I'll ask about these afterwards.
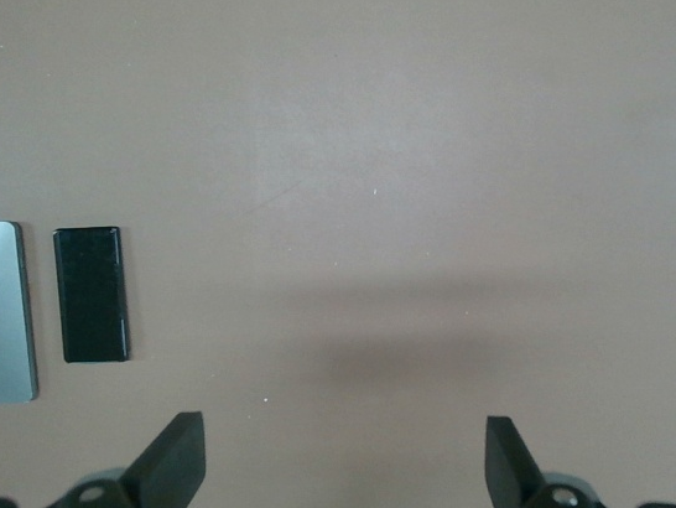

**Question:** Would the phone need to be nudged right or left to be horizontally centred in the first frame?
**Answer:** right

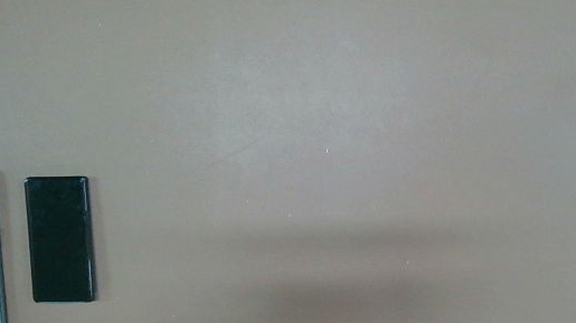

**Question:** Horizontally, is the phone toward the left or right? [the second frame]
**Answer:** left

